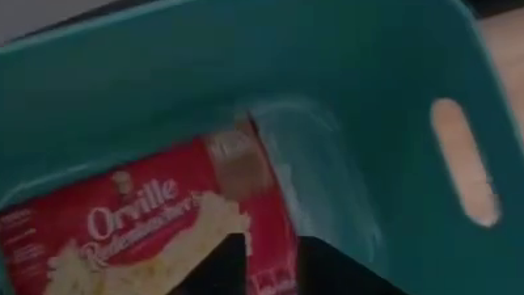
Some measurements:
is the teal basket @ <341, 41> on the gripper's right side Answer: yes
distance from fingertips to the red popcorn packet @ <105, 241>? Answer: roughly 17cm
Please tell me how far I should go up or down in the end effector's frame to center on the teal basket @ <341, 41>. Answer: up by 5cm
